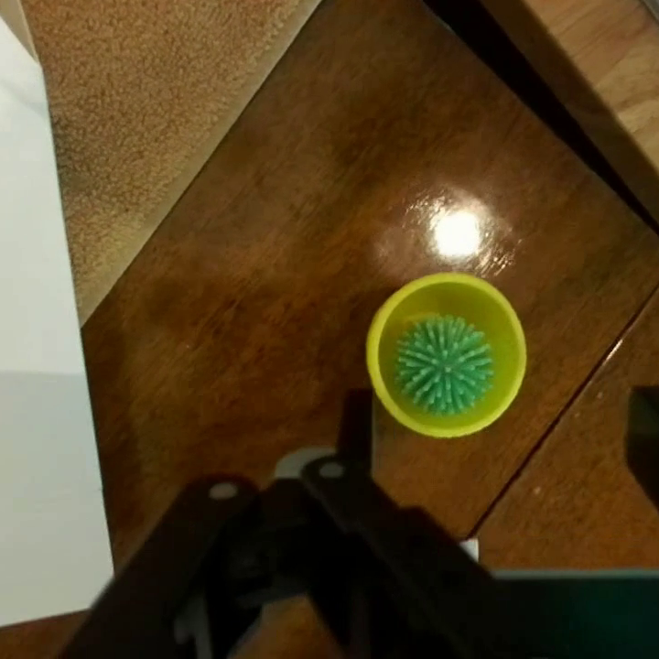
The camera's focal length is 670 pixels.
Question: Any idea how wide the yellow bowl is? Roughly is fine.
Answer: around 6 centimeters

